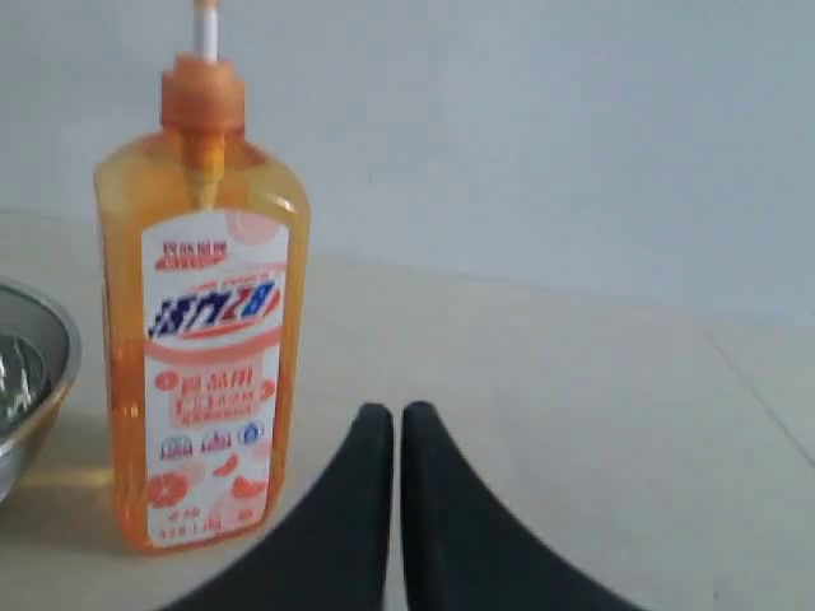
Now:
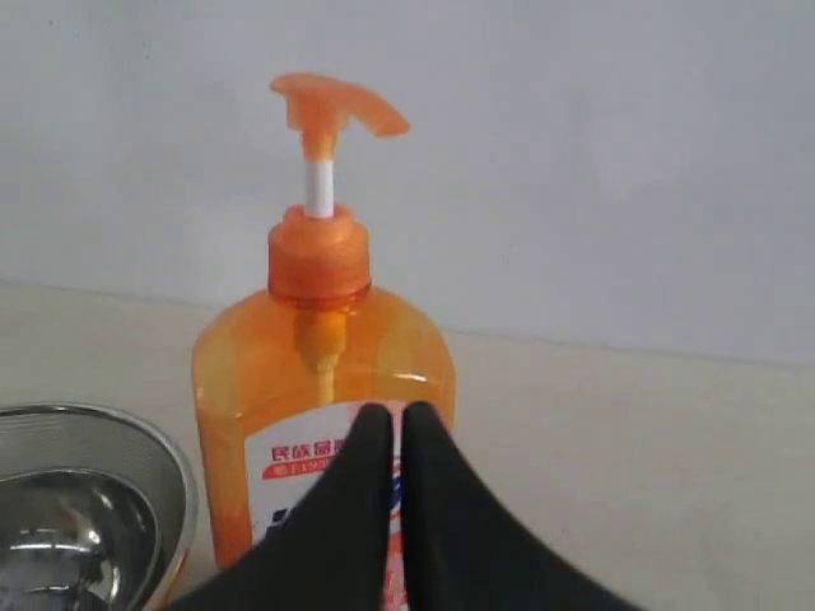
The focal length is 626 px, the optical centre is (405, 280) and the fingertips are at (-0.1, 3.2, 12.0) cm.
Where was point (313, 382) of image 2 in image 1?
[198, 194]
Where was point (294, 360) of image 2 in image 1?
[182, 175]
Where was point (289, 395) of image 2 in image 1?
[178, 201]
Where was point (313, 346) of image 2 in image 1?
[198, 165]
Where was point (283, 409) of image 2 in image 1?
[173, 211]
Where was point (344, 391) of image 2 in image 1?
[222, 203]
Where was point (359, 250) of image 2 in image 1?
[237, 94]
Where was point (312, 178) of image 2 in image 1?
[199, 25]
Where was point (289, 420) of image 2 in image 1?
[178, 221]
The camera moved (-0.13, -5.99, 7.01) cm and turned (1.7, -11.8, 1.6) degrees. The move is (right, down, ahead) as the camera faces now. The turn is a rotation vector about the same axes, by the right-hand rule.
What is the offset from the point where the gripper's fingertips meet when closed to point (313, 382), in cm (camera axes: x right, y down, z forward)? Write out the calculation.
Same point in image 1: (198, 194)
Lens distortion: small
Corrected for the turn = (198, 194) rotated by (-1.7, 11.8, -1.6) degrees = (332, 220)
Disparity in y = 220 - 382 = -162 px
Pixels from centre = 220 - 280 = -60 px
Depth = (focal length × move down - pixels from centre × move ahead) / disparity = (626 × (-5.99) - (-60) × 7.01) / (-162) = (-3749.74 - (-420.6)) / (-162) = -3329.14 / (-162) = 20.6 cm
Right of the camera = (x - centre x) × depth / focal length = (313 - 405) × 20.6 / 626 = -3.0 cm
Down from the camera = (y - centre y) × depth / focal length = (382 - 280) × 20.6 / 626 = 3.4 cm
From the fingertips = (right, down, depth) - fingertips = (-3.0, 3.4, 20.6) - (-0.1, 3.2, 12.0) = (-2.9, 0.2, 8.6) cm
If I closed now, would that point be between the fingertips? no
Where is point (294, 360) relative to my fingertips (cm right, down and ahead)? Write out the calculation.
Same point in image 1: (182, 175)
Lens distortion: small
Corrected for the turn = (182, 175) rotated by (-1.7, 11.8, -1.6) degrees = (317, 203)
Disparity in y = 203 - 360 = -157 px
Pixels from centre = 203 - 280 = -77 px
Depth = (focal length × move down - pixels from centre × move ahead) / disparity = (626 × (-5.99) - (-77) × 7.01) / (-157) = (-3749.74 - (-539.77)) / (-157) = -3209.97 / (-157) = 20.4 cm
Right of the camera = (x - centre x) × depth / focal length = (294 - 405) × 20.4 / 626 = -3.6 cm
Down from the camera = (y - centre y) × depth / focal length = (360 - 280) × 20.4 / 626 = 2.6 cm
From the fingertips = (right, down, depth) - fingertips = (-3.6, 2.6, 20.4) - (-0.1, 3.2, 12.0) = (-3.5, -0.6, 8.4) cm
If I closed now, would that point be between the fingertips? no
